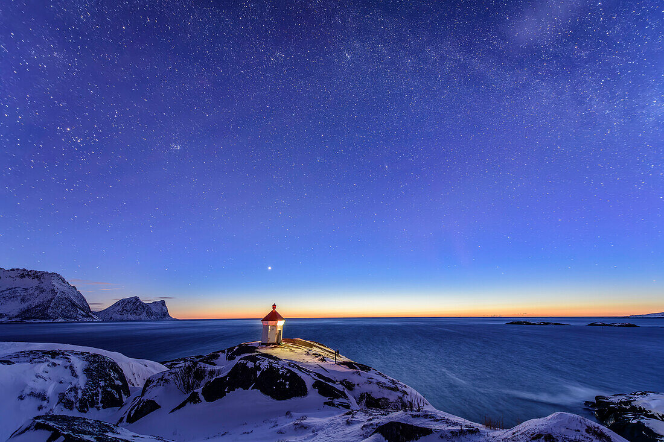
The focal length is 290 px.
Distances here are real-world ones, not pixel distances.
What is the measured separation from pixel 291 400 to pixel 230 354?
1027 centimetres

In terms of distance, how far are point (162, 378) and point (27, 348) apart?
11.5 meters

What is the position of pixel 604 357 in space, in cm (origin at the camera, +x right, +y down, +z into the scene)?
(5102, 2554, 5384)

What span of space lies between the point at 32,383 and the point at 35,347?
8.06 metres

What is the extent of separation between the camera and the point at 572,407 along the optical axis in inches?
1016

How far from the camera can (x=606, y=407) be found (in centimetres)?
2212

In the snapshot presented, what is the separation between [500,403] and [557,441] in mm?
26909

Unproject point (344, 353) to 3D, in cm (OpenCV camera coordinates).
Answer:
(237, 2532, 5509)

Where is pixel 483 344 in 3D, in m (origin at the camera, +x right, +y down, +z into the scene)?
(37.84, 30.84, 71.69)

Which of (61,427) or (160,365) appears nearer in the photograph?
(61,427)

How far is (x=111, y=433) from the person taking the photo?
6707 millimetres

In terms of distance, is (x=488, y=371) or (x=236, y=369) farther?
(x=488, y=371)

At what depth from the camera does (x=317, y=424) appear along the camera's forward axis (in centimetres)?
1063

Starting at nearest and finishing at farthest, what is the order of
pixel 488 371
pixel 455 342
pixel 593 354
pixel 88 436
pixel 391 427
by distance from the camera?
pixel 88 436
pixel 391 427
pixel 488 371
pixel 593 354
pixel 455 342

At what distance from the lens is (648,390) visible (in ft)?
105

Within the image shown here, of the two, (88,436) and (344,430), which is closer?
(88,436)

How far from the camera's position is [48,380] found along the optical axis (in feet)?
49.4

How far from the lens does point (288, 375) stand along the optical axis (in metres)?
15.5

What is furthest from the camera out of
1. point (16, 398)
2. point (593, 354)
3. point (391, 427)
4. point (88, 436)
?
point (593, 354)

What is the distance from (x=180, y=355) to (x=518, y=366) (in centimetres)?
5902

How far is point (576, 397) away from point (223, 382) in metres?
34.6

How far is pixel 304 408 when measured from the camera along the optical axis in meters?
13.7

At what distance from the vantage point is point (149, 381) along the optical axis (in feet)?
58.3
